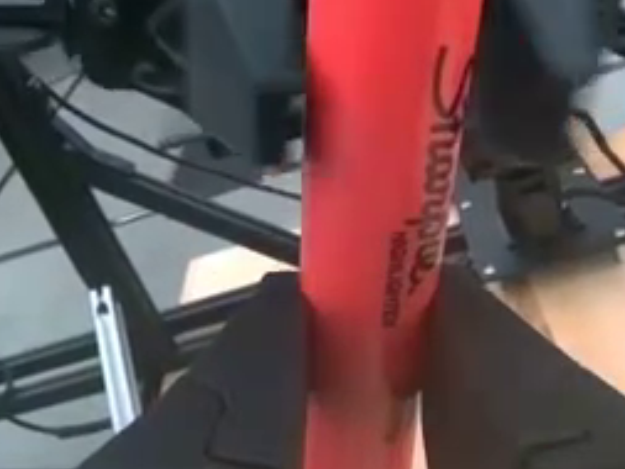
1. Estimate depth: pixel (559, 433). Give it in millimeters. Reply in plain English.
Seen from the camera, pixel (559, 433) lies at a depth of 66 millimeters.
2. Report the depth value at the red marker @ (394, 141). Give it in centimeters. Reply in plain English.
The distance between the lens and the red marker @ (394, 141) is 8.2 centimeters.
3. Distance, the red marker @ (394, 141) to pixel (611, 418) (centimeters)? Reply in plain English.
Measured point to point, the red marker @ (394, 141) and pixel (611, 418) are 3.3 centimeters apart.
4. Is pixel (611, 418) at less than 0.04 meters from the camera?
no
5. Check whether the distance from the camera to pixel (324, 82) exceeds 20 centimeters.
no
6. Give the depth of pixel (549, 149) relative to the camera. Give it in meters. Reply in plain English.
From where the picture was taken, pixel (549, 149) is about 0.095 meters away.
